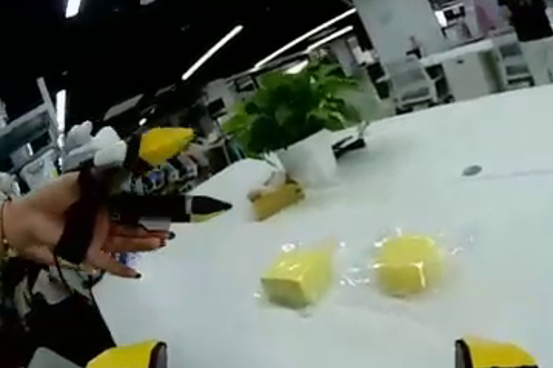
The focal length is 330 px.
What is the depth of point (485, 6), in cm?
362.4
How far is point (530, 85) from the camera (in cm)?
238.4
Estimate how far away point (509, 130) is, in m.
0.63
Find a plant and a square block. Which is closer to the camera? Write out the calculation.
Plant: pixel (290, 110), depth ~ 77.0 cm
Square block: pixel (298, 276), depth ~ 42.0 cm
Compare the depths: 42.0 < 77.0
Closer to the camera: square block
